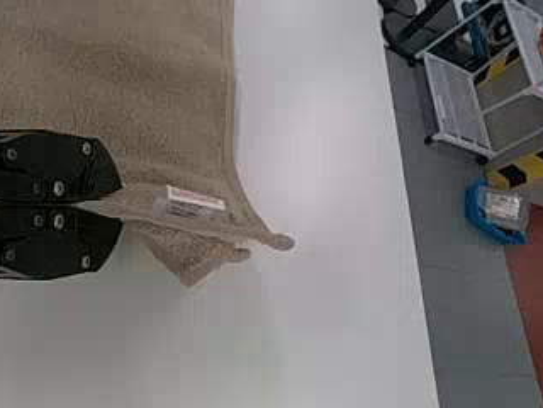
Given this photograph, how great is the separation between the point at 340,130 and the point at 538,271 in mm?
2082

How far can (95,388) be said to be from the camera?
201 millimetres

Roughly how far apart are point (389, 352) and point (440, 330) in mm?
1354

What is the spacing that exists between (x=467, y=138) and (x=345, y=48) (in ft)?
5.745

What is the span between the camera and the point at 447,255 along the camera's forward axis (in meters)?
1.660

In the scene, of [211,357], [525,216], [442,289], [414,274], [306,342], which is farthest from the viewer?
[525,216]

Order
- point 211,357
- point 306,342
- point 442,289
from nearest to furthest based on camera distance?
1. point 211,357
2. point 306,342
3. point 442,289

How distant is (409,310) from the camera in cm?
33.5

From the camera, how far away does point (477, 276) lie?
1707mm

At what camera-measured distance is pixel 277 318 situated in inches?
10.68

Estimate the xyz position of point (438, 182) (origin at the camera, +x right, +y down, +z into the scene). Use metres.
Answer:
(0.796, -0.102, 1.818)

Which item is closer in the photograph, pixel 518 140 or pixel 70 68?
pixel 70 68

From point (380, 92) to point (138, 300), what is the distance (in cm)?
35.1

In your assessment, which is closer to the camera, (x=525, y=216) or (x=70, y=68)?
(x=70, y=68)

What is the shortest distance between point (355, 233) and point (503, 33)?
2.381 metres

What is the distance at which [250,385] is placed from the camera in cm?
24.4

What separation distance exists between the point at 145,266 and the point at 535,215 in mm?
2463

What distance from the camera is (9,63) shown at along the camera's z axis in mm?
231

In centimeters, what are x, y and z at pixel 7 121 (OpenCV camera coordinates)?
(-16.8, -5.2, 22.1)

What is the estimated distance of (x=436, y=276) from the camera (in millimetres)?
1582

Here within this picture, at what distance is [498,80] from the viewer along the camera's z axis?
2077 mm

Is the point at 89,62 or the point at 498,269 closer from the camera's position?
the point at 89,62

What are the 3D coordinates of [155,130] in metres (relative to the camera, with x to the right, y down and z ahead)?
(-0.086, -0.054, 0.265)
